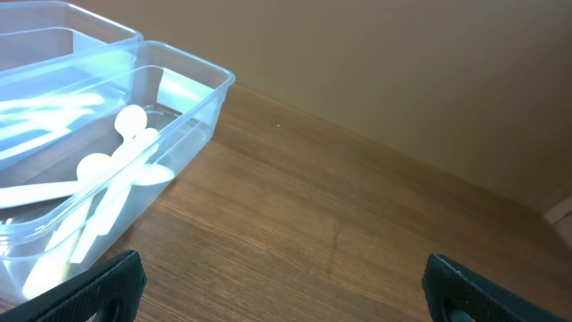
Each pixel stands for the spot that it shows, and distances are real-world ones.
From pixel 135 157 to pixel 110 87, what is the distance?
210 millimetres

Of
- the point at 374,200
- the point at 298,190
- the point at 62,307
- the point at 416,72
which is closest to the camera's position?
the point at 62,307

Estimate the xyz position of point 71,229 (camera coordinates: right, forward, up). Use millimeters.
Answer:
(-151, 205, -50)

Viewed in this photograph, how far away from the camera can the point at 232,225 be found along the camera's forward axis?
1.053ft

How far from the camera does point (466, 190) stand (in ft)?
1.96

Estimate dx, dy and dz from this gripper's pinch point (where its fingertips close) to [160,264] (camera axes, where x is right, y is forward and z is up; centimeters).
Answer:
(-11.0, 16.4, -5.9)

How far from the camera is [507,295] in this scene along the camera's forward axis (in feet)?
0.22

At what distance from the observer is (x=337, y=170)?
48.7cm

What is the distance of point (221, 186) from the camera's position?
363 millimetres

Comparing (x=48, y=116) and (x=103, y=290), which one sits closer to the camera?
(x=103, y=290)

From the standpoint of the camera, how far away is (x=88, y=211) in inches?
8.60

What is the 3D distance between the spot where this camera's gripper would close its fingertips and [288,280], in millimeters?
214

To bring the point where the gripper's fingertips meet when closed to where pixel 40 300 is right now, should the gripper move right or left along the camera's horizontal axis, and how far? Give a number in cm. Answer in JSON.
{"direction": "left", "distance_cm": 5.2}

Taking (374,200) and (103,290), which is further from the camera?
(374,200)

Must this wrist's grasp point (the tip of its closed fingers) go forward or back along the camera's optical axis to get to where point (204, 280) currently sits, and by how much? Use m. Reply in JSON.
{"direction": "forward", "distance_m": 0.167}

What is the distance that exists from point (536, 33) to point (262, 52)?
18.33 inches

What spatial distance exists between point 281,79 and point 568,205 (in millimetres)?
647

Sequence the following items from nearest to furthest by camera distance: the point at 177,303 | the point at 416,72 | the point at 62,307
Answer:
the point at 62,307 → the point at 177,303 → the point at 416,72

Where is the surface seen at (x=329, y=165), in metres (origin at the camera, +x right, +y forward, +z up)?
(0.078, 0.492, -0.008)

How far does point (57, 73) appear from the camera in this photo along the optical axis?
0.28 meters

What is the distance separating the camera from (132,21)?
598 millimetres

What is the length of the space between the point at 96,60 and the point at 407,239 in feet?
1.48

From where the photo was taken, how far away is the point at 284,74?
589mm

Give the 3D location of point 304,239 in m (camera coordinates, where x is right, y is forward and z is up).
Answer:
(0.025, 0.341, -0.093)

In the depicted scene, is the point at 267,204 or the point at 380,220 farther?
the point at 380,220

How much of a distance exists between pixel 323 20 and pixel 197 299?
485 mm
